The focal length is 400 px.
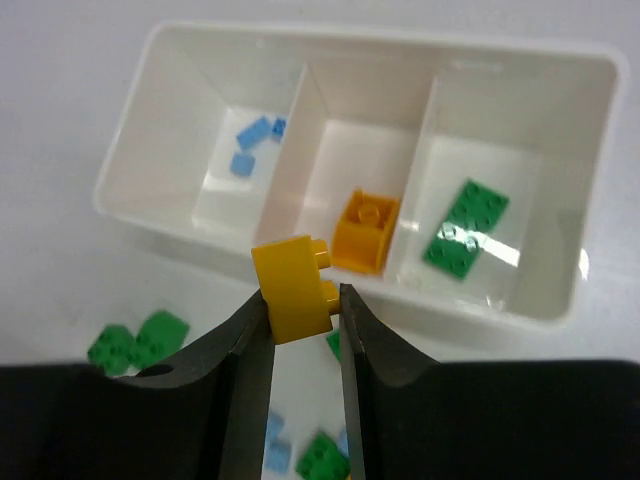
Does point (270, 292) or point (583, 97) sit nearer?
point (270, 292)

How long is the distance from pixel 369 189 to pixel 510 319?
15.3 cm

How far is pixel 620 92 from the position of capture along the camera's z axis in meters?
0.180

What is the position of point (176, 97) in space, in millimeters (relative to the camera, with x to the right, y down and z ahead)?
(-111, -111, 300)

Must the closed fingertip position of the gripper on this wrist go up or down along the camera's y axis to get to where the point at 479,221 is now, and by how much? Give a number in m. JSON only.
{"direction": "up", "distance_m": 0.033}

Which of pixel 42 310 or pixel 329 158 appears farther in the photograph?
pixel 42 310

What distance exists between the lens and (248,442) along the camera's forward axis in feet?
0.289

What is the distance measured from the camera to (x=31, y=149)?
0.421m

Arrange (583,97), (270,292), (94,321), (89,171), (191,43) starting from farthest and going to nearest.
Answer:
(89,171) > (94,321) > (191,43) > (583,97) > (270,292)

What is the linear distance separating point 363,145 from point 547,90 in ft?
0.426

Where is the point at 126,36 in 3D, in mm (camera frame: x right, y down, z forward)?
(-205, -217, 410)

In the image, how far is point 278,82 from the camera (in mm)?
296

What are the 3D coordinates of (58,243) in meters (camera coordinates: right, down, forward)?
(-0.260, 0.001, 0.386)

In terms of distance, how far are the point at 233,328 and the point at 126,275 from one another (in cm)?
29.8

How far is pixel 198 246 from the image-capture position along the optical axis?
1.113 ft

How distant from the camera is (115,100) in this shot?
398 mm

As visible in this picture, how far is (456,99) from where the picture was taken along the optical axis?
0.250m

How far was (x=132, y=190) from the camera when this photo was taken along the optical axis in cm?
28.3

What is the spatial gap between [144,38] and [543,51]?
1.235ft

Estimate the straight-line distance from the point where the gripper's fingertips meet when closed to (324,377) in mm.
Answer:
161

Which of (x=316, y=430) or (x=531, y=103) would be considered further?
(x=316, y=430)

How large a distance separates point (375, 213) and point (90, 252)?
0.281 meters

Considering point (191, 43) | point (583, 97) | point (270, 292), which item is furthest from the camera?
point (191, 43)

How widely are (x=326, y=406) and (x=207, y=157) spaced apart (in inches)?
8.95

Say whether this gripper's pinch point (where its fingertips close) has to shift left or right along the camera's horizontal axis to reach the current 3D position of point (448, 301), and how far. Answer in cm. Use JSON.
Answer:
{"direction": "right", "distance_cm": 6.5}

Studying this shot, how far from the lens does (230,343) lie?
0.090 m

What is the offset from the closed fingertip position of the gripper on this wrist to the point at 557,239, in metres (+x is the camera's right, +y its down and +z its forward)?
(0.129, -0.021, 0.057)
